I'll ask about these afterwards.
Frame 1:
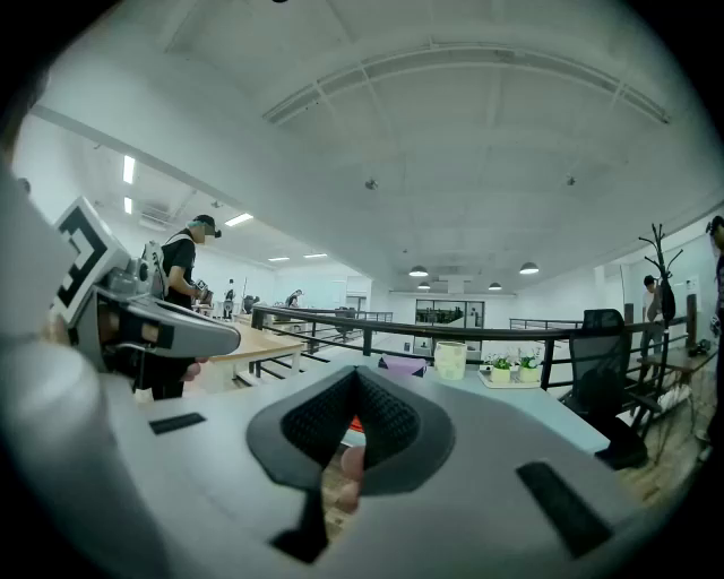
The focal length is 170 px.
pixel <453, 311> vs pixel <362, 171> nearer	pixel <362, 171>
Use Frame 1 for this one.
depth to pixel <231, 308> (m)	5.4
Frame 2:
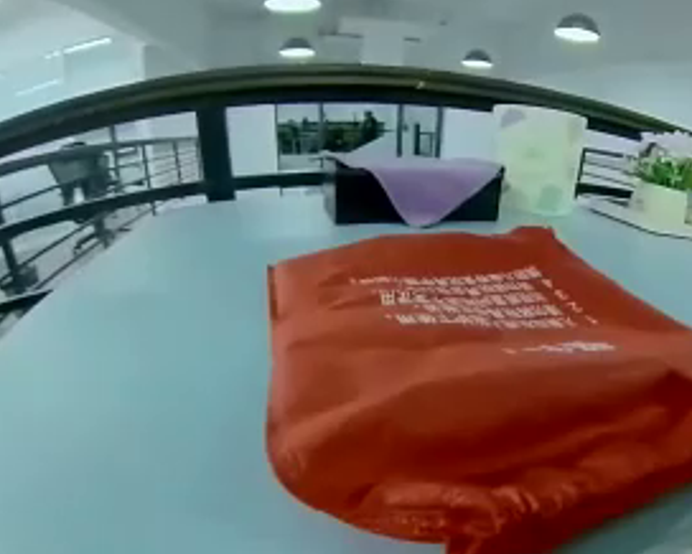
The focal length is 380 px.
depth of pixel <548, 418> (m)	0.1
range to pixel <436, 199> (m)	0.5
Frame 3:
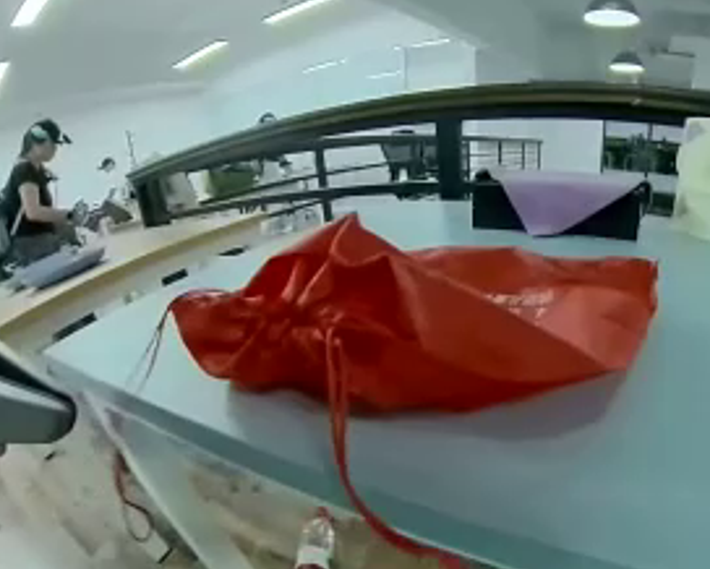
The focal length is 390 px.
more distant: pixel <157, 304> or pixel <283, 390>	pixel <157, 304>
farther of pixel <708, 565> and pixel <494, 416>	pixel <494, 416>
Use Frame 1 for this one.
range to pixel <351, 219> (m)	3.7
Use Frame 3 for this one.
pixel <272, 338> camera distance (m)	0.2
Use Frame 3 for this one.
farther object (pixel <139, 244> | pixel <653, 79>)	pixel <653, 79>
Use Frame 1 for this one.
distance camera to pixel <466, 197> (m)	2.9
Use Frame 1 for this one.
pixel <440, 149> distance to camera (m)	2.1
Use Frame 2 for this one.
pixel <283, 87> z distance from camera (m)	0.8
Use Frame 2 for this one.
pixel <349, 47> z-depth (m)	5.9
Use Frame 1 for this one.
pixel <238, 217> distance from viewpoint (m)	3.3
